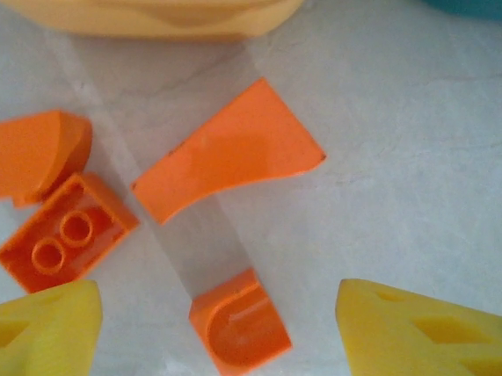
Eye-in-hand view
If a cursor moved straight across the picture from left to right, would it pass the curved slope located at <229, 151> before the studded brick located at <68, 233>?
Options: yes | no
no
In a NumPy image array indexed as img[row, col] with row 0 at the top, is the row index of the studded brick located at <68, 233> larger than that of the curved slope located at <229, 151>?
Options: no | yes
yes
Treating the image as a 2D array with row 0 at the bottom, is the studded brick located at <68, 233> in a lower-numbered row than the curved slope located at <229, 151>?
Options: yes | no
yes
Wiping the photo from its right edge toward its left edge, which gets reached sooner, the studded brick located at <68, 233> or the curved slope located at <229, 151>?
Options: the studded brick | the curved slope
the curved slope
In photo terms, if a rope tied to the yellow-orange tub located at <141, 3> is pulled leftwards, does the yellow-orange tub located at <141, 3> move toward the centre or away from the centre?
Options: toward the centre | away from the centre
away from the centre
